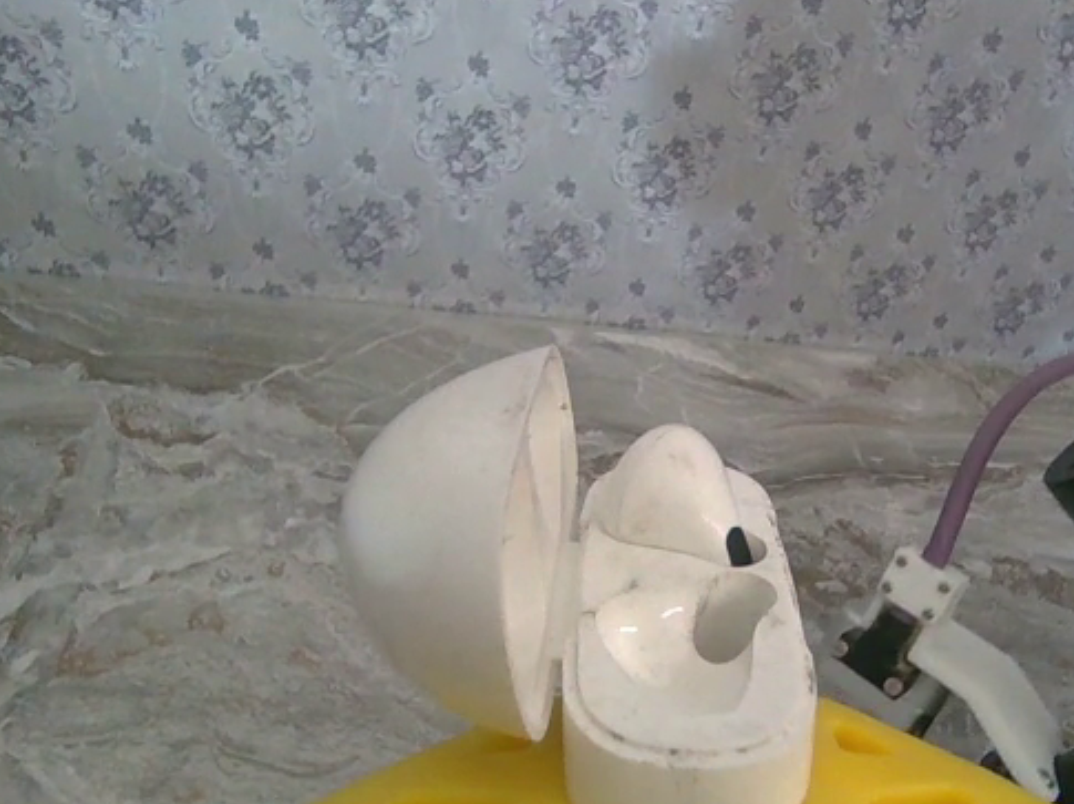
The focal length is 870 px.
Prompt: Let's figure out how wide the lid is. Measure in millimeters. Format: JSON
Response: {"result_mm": 19}

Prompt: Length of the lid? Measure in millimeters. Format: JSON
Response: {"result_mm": 29}

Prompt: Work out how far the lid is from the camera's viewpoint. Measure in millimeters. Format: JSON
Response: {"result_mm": 66}

